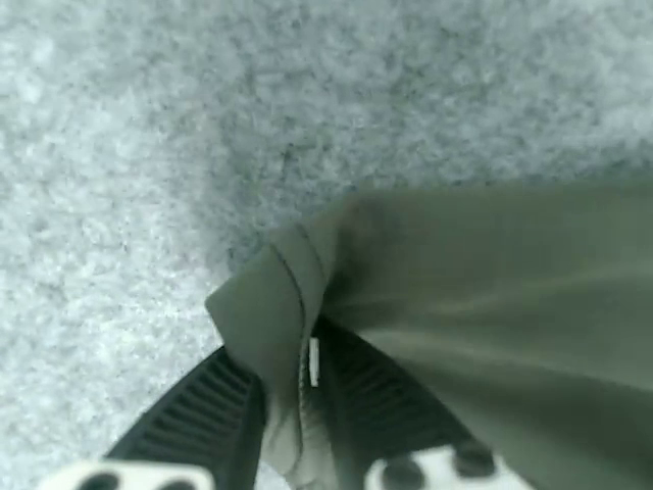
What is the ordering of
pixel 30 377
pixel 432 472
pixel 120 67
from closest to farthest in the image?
1. pixel 432 472
2. pixel 120 67
3. pixel 30 377

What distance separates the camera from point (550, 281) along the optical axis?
0.367 ft

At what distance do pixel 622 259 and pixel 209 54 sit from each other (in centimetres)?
10.5

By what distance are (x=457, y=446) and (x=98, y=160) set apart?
9.6cm

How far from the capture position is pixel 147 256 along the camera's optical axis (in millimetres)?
116

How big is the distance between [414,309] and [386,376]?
22 millimetres

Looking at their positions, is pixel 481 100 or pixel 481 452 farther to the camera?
pixel 481 100

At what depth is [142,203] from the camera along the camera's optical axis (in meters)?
0.111

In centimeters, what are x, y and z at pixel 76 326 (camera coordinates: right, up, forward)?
(-6.7, -2.1, 12.4)

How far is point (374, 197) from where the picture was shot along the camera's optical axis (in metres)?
0.108

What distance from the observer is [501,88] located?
0.102m

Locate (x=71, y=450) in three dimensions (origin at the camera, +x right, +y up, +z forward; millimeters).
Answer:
(-77, -62, 141)

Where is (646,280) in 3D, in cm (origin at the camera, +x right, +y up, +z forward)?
(7.8, -0.8, 11.1)

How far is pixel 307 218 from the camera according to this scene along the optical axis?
0.363ft

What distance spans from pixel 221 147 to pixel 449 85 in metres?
0.053

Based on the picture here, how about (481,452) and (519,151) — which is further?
(519,151)

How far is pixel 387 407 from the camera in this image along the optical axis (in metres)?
0.090

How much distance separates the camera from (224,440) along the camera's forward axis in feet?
0.274

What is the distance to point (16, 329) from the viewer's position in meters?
0.123

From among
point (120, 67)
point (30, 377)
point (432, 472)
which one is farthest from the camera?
point (30, 377)

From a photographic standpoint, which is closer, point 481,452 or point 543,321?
point 481,452

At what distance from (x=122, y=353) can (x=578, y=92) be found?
0.431 ft

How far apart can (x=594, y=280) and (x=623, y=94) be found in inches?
1.70
